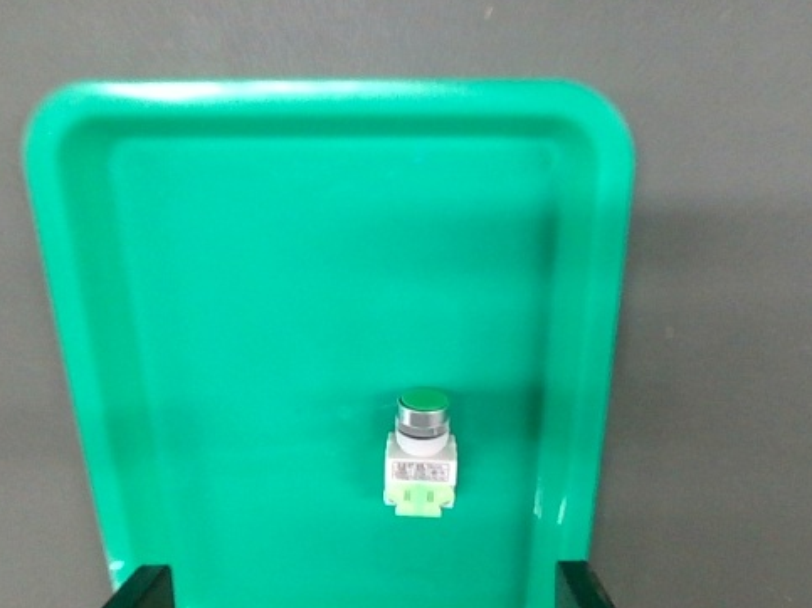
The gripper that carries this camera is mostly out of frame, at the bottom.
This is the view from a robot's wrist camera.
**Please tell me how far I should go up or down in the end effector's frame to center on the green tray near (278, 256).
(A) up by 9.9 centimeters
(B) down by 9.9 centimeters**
A

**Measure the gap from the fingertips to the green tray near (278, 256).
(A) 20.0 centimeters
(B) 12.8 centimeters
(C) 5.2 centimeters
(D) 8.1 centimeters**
A

